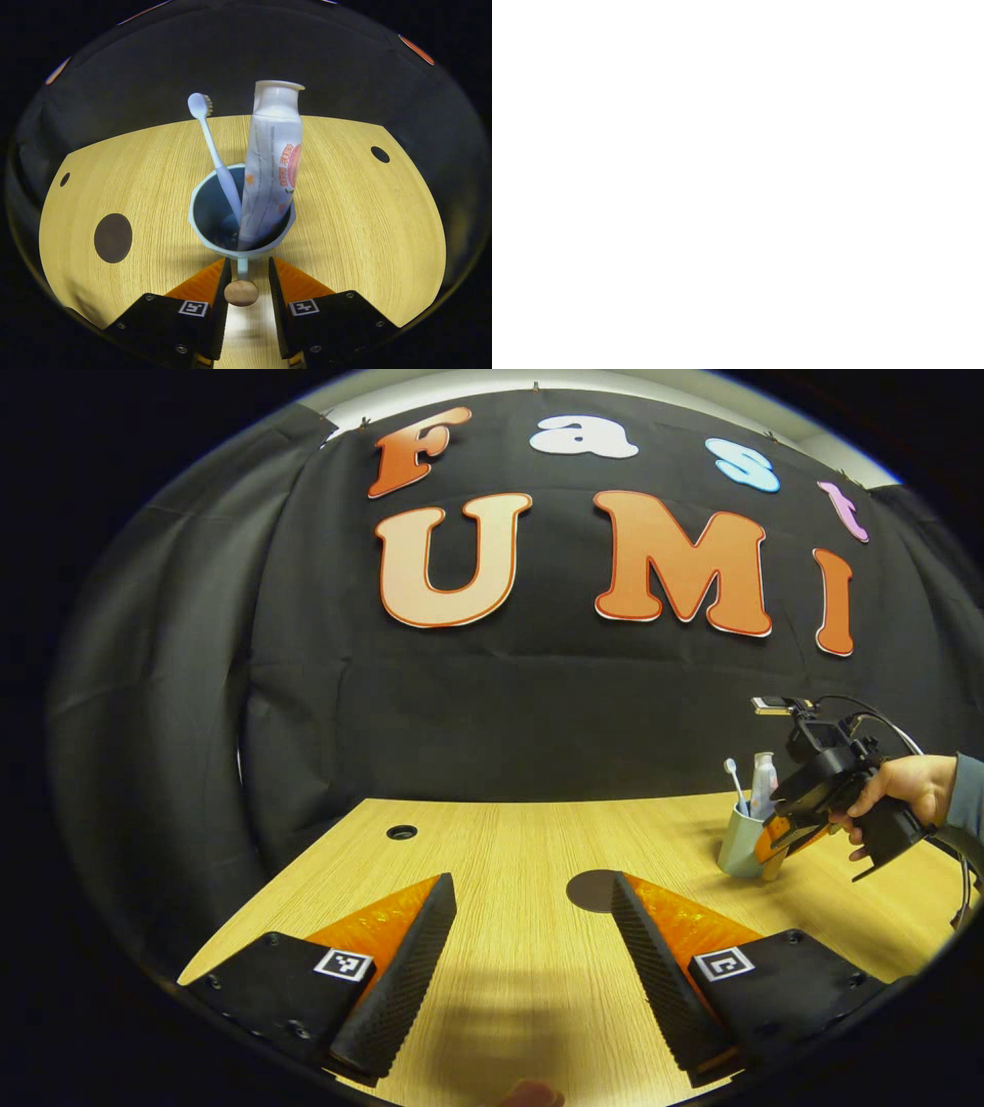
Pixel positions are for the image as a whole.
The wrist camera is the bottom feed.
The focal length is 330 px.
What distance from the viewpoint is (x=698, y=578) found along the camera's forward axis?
0.481 m

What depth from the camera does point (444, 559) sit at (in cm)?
55.7

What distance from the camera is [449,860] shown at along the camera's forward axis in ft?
1.650

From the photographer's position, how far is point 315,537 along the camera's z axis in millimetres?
562

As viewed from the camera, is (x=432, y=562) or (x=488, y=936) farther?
(x=432, y=562)

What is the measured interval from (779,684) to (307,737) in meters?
1.099

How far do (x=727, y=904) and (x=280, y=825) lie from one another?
888mm

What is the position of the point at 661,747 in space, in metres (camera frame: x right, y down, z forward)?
(0.351, 0.022, 0.621)

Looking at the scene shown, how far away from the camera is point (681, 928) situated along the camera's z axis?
8.0 cm

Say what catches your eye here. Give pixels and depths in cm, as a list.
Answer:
- cup (740, 842): 34.7 cm

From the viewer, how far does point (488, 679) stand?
0.623 metres

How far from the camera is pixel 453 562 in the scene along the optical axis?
558 millimetres

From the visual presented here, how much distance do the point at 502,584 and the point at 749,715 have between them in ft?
2.014

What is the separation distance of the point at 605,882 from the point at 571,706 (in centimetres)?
37.1

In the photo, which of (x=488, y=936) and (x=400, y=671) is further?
(x=400, y=671)

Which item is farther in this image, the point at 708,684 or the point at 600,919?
the point at 708,684

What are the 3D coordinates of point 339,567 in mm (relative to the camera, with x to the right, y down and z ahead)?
(-364, -437, 600)

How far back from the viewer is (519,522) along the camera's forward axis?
511 mm
